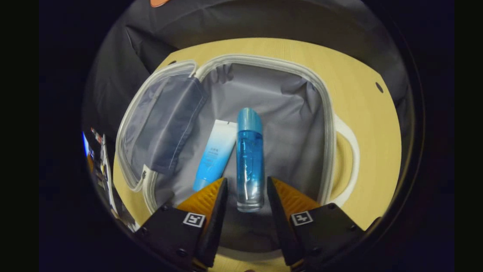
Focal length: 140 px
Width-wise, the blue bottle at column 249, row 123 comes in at 2.9 cm.
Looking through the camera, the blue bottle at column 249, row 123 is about 16.4 cm away.
